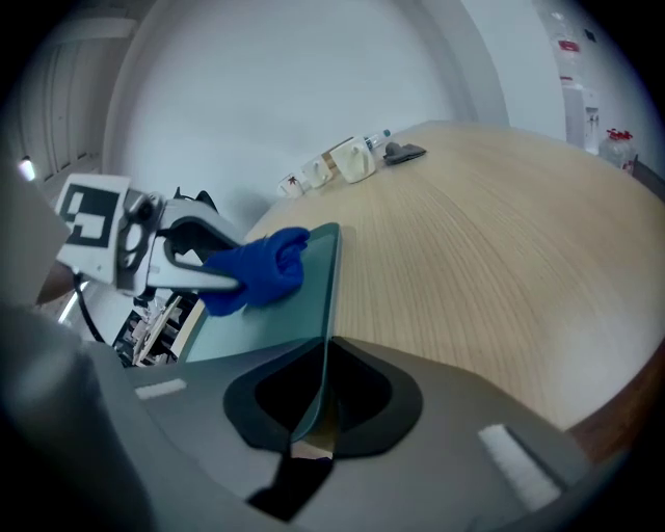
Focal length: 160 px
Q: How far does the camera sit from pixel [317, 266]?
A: Roughly 7.2 inches.
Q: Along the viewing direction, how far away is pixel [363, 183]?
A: Roughly 12.5 inches.
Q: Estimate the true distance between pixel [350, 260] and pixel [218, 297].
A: Roughly 6.1 inches.
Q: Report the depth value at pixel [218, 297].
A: Roughly 6.0 inches.
